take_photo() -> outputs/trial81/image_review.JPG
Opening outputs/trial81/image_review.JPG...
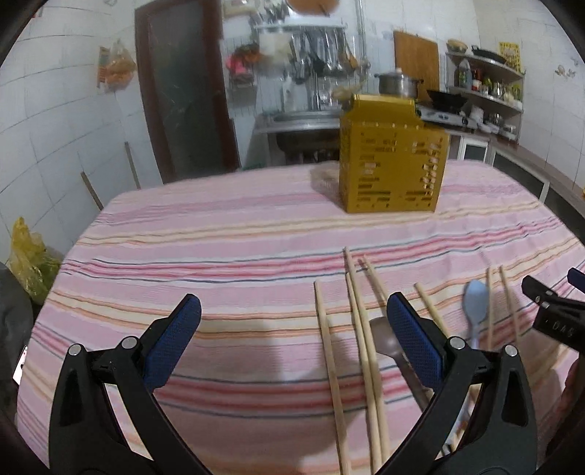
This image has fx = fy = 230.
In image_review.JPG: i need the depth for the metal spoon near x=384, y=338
163 mm.
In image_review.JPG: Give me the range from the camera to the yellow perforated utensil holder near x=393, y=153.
261 mm.
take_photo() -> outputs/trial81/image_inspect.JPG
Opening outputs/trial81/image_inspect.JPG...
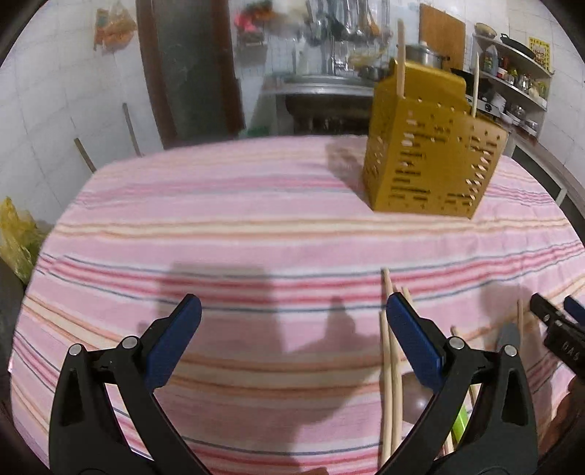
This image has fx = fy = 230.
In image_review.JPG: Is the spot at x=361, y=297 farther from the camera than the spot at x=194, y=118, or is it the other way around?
The spot at x=194, y=118.
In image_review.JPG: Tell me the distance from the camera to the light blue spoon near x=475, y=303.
166 mm.
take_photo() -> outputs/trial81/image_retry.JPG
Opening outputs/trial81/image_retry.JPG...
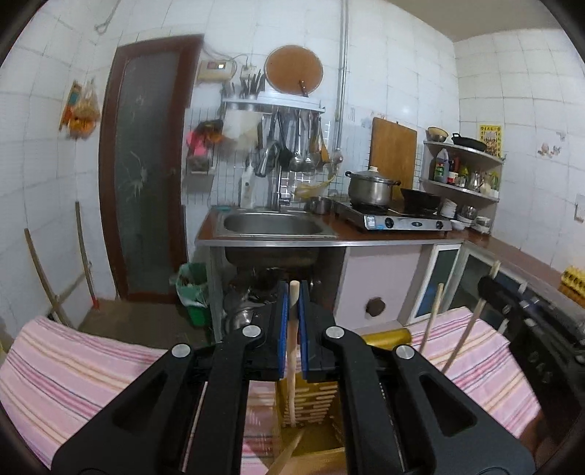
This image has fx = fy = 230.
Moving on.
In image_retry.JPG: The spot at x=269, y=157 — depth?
1150 mm.
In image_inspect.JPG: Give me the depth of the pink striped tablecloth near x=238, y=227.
221 mm.
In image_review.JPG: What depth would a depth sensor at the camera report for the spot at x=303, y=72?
1109 mm.
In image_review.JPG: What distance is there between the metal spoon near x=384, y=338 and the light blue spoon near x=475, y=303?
112 mm.
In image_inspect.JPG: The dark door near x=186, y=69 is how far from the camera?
1061 mm.
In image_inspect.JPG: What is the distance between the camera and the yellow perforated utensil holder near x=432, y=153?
180 mm.
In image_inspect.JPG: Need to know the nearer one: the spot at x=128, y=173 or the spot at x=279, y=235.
The spot at x=279, y=235.
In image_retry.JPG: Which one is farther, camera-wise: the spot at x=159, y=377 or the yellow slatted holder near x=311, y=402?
The yellow slatted holder near x=311, y=402.
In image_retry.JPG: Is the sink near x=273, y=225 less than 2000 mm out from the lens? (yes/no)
Yes.
